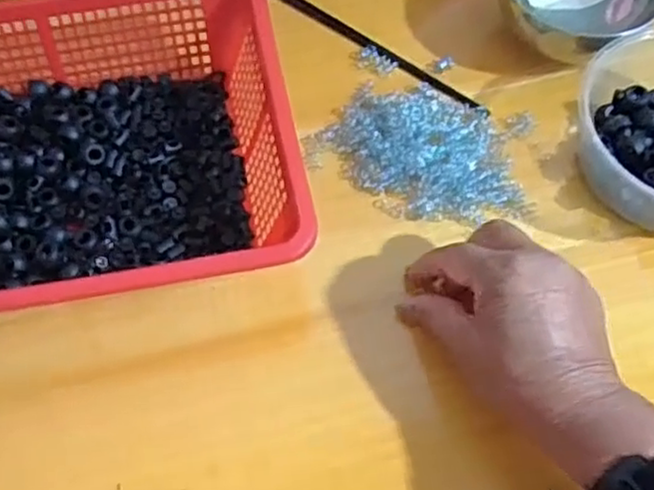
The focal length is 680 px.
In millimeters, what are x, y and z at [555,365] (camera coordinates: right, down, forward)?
(109, 59, 342)

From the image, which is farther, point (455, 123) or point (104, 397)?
point (455, 123)

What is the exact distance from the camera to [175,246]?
431 mm

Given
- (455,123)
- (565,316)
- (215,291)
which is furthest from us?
(455,123)

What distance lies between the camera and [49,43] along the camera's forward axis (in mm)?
462

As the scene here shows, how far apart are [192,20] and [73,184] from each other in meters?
0.143

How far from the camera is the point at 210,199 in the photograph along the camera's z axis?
0.450 m

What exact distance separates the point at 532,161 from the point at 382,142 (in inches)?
4.04

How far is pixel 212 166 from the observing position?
46.0 centimetres

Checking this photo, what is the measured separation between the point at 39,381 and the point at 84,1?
0.844ft

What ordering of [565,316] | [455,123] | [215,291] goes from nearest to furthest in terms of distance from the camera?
[565,316] → [215,291] → [455,123]

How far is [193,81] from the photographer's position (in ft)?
1.640

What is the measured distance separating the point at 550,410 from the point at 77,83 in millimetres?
378

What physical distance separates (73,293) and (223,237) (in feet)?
0.357

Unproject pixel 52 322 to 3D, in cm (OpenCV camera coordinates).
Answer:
(-17.3, 4.9, 41.0)

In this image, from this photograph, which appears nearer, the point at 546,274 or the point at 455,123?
the point at 546,274

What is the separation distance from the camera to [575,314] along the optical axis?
359 millimetres

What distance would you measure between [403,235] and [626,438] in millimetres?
181

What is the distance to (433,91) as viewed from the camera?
50.0cm

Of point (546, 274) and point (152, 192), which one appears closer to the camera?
point (546, 274)

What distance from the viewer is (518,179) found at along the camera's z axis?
473 mm

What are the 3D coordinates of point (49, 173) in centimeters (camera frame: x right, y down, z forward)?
(-18.8, -4.9, 44.6)

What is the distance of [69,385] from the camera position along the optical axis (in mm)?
385
